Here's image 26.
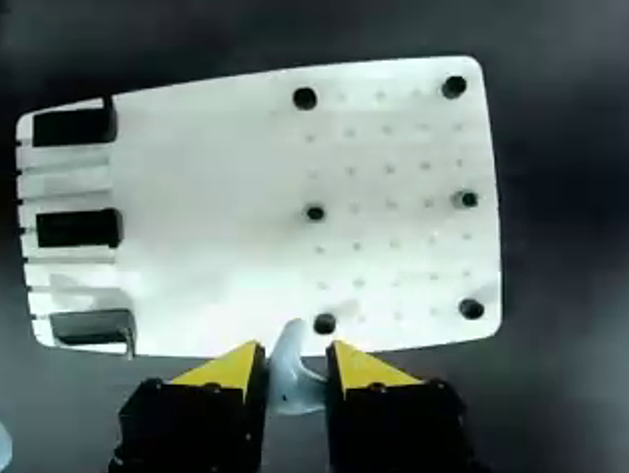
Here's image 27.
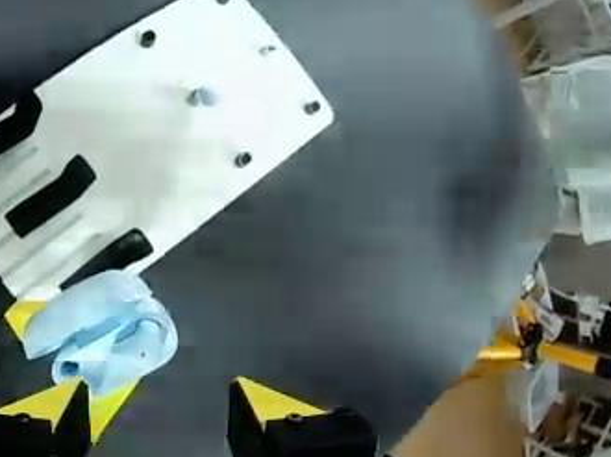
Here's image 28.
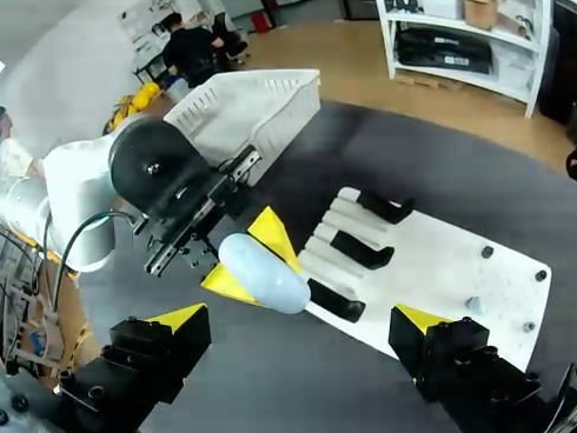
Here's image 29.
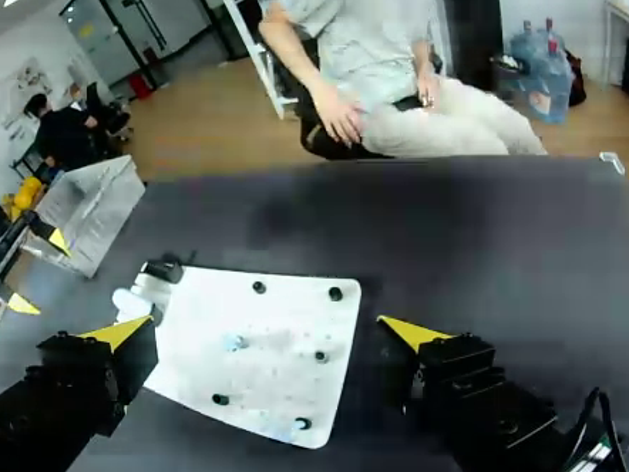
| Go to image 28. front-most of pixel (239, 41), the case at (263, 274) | the case at (263, 274) |
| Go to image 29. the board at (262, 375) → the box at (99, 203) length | 15.6 inches |
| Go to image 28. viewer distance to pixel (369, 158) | 13.4 inches |
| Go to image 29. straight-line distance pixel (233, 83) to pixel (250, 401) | 125.7 inches |
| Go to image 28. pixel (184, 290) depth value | 13.1 inches |
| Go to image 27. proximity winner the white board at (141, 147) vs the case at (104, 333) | the case |
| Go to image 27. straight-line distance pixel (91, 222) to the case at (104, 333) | 6.2 inches |
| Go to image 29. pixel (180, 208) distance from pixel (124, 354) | 16.5 inches |
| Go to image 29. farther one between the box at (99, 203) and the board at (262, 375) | the box |
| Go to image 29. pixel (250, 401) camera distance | 9.3 inches |
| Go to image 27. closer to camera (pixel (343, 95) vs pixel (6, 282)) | pixel (6, 282) |
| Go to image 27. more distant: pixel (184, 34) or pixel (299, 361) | pixel (299, 361) |
